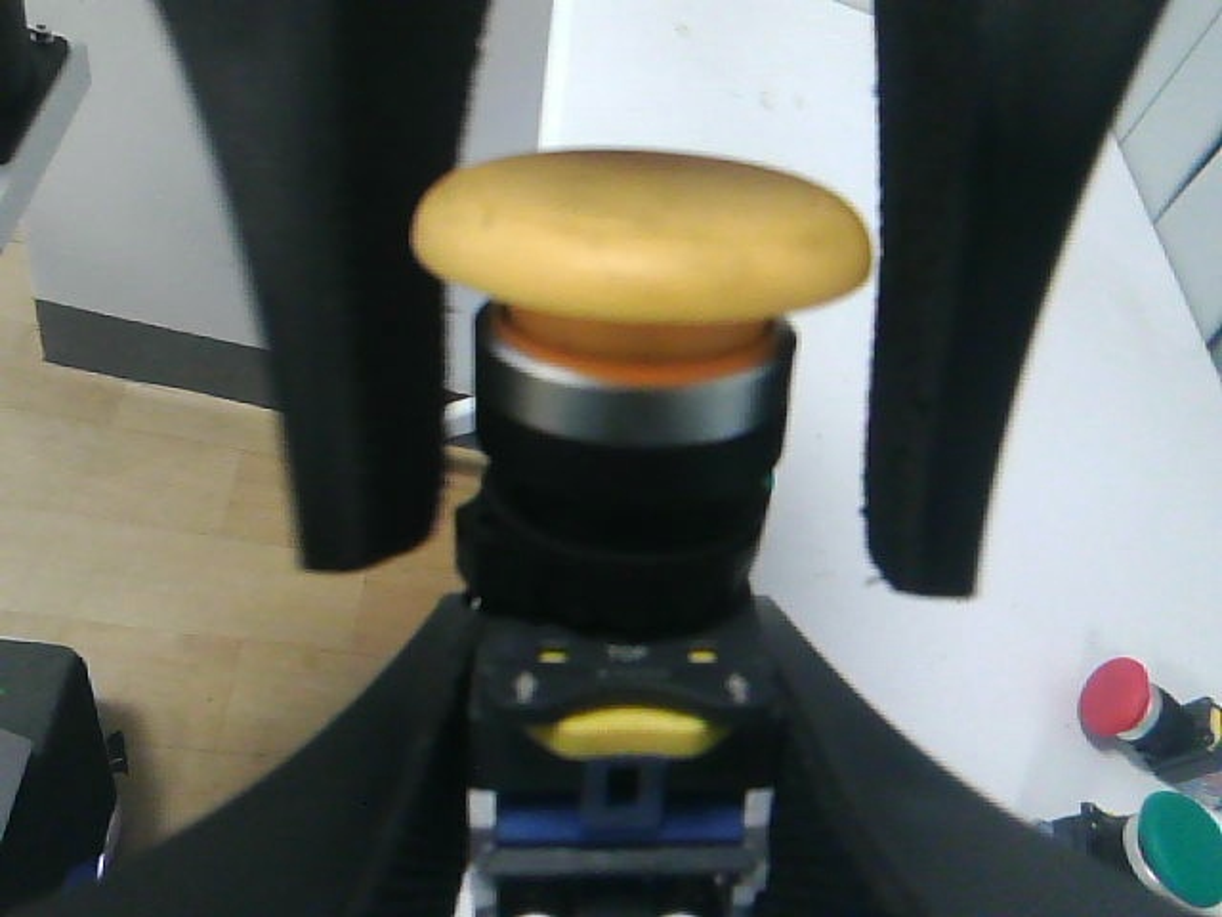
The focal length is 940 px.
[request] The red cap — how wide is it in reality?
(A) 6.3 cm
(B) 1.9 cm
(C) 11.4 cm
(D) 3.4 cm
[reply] (D) 3.4 cm
